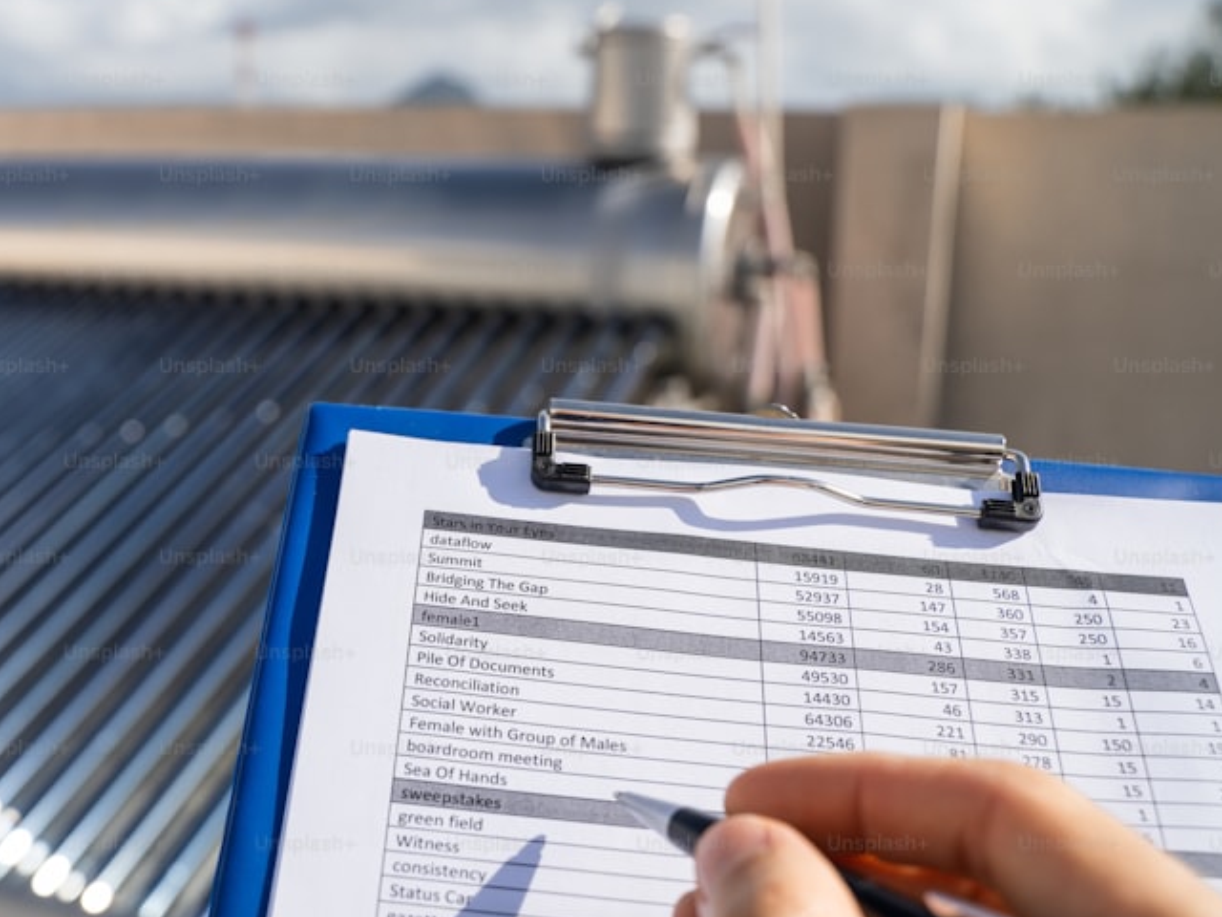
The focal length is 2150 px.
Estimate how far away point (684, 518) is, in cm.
49.6
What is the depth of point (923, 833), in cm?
42.3
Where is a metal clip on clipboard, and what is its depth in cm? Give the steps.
Position in the image: (787, 453)
Edges: (535, 438), (1039, 480)
Size in the image = √((1039 − 535)² + (480 − 438)²) = 506 px
Real size ≈ 11.8 cm
Depth = focal length × real size ÷ size in the image = 2150 × 11.8 ÷ 506 = 50.1 cm
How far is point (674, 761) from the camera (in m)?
0.461
